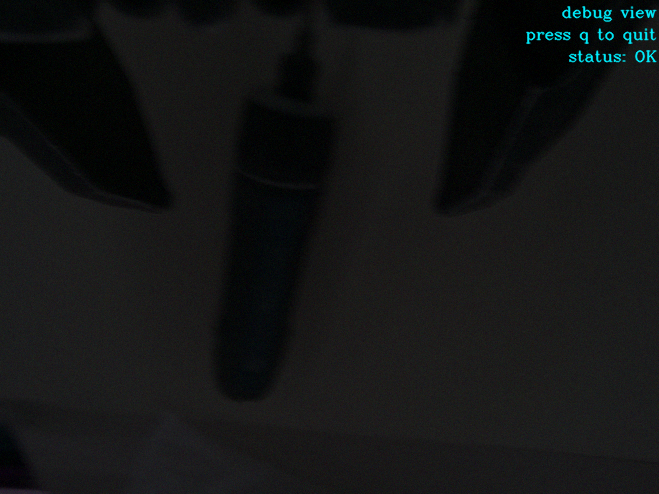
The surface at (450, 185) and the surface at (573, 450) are 28.6 cm apart.
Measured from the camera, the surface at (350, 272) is 21.8 cm away.
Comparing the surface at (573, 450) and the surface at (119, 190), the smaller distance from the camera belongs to the surface at (119, 190).
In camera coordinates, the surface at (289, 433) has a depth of 29.2 cm.
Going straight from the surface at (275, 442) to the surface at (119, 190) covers 26.5 cm.
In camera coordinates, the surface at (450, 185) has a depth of 9.0 cm.
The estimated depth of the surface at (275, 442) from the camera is 29.7 cm.
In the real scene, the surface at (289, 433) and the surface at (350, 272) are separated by 14.7 cm, point to point.
